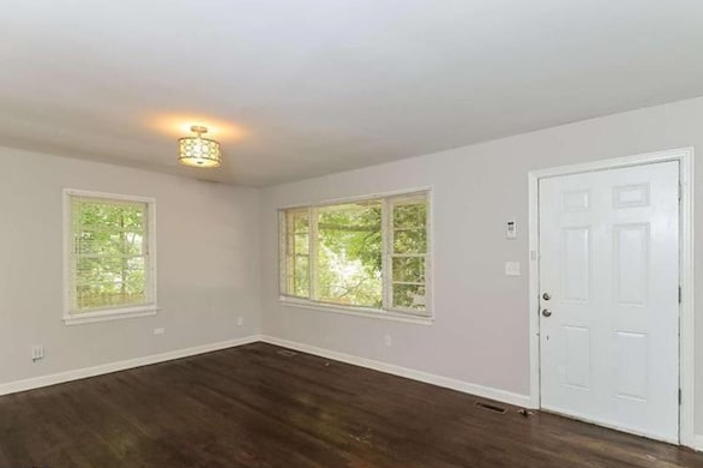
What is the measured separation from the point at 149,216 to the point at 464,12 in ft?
15.5

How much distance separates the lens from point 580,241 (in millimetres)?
3282

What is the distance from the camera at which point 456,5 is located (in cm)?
169

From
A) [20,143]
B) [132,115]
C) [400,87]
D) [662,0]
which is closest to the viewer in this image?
[662,0]

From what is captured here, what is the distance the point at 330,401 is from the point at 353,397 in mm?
234

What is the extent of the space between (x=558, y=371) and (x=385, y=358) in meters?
1.92

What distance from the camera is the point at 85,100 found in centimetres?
273

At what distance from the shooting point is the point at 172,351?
5.34 meters

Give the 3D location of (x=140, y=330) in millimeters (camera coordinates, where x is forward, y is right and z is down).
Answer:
(5075, -2692, 1237)

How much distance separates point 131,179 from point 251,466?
3.89 m

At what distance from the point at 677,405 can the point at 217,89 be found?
3.90 meters

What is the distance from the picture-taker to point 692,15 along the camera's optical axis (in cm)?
176

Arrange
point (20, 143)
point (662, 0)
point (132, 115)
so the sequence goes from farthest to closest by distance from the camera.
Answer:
point (20, 143) → point (132, 115) → point (662, 0)

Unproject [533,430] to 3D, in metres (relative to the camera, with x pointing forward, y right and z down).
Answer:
(3.08, 1.44, 1.55)

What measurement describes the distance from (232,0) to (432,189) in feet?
9.84

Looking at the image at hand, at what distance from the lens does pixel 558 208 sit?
341cm

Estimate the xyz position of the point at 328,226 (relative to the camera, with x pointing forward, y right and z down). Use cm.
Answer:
(555, -33, -11)

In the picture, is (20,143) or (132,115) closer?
(132,115)

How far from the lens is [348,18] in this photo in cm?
178

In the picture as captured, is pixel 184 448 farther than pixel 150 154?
No

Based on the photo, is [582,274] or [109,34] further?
[582,274]

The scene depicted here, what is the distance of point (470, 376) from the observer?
12.8 feet

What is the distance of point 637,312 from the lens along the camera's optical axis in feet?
9.84
